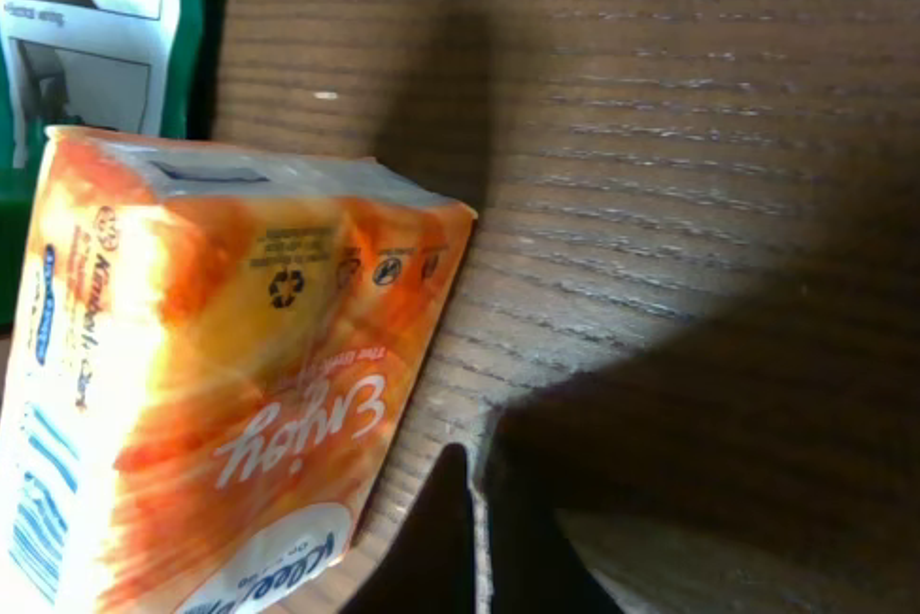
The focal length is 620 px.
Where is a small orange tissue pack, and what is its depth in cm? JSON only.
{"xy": [240, 271], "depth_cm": 6.1}
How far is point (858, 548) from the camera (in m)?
0.072
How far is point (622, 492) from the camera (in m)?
0.087
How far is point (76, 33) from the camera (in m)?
0.131
